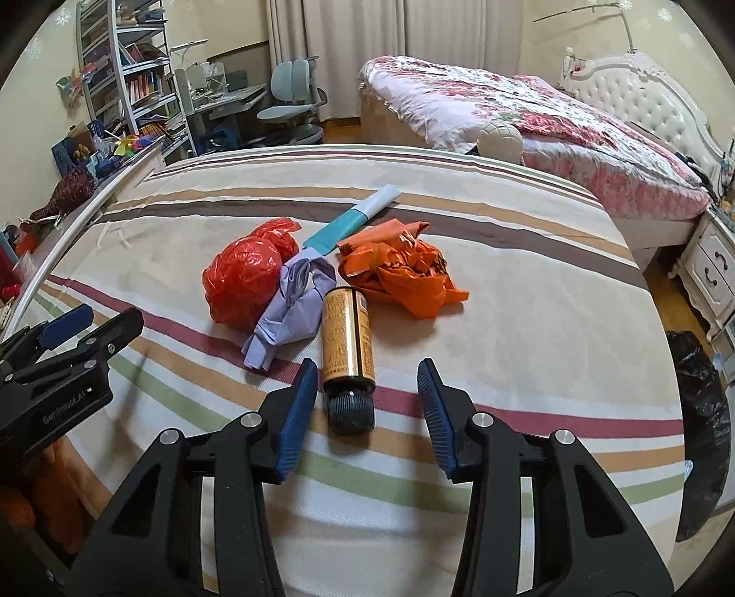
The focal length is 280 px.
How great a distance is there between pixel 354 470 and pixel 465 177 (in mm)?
287

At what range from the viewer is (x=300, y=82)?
1782 mm

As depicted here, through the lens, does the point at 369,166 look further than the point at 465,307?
Yes

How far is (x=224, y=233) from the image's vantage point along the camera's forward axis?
22.7cm

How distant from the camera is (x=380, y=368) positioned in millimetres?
139

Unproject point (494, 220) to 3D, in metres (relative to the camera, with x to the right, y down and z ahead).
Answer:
(0.107, -0.065, 0.220)

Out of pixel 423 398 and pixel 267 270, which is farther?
pixel 267 270

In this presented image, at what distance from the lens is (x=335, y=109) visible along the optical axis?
2335mm

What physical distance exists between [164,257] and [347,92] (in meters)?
2.763

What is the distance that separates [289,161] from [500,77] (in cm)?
221.9

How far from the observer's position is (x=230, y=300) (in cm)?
13.6

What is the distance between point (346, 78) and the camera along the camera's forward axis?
81.80 inches

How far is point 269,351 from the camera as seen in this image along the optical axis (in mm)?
137

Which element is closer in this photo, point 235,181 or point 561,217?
point 561,217

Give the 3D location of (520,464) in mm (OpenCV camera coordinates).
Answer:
(43, 48, 62)

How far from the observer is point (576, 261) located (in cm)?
18.7

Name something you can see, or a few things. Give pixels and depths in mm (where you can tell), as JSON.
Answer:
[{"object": "lilac paper wad", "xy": [294, 303], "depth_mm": 140}, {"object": "striped bed", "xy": [506, 322], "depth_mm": 153}, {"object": "crumpled red plastic bag", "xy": [244, 280], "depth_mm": 133}, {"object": "black trash bag", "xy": [703, 432]}, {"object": "crumpled orange bag", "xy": [400, 271], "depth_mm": 138}, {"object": "white nightstand", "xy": [717, 271]}]

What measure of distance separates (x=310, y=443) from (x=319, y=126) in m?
2.894
